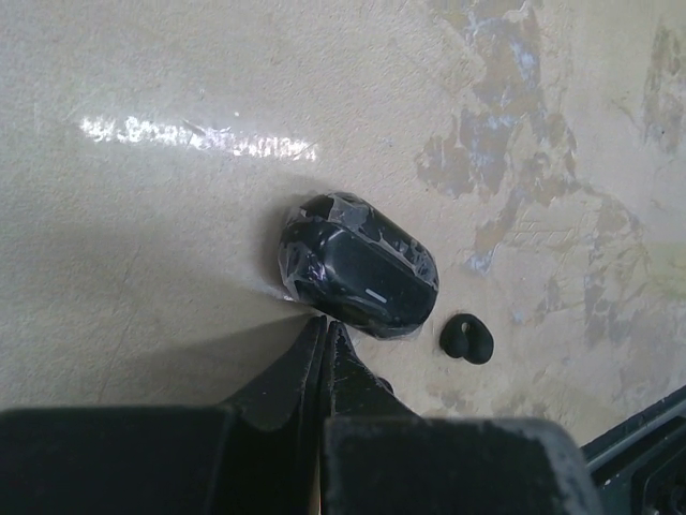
Looking at this photo, would you say the spot at (242, 54) is nearer to the camera than the spot at (30, 128)? no
Looking at this photo, would you say the spot at (567, 293) is nearer to the camera than the spot at (176, 268)? no
Looking at this photo, would you say the spot at (657, 117) is nearer to the camera than the spot at (297, 69)? no
Length of the straight line joining the spot at (657, 117) and the spot at (30, 128), in centimeters? 36.6 cm
what is distance of the spot at (191, 217) to the camera
In centimeters, please. 12.5 cm
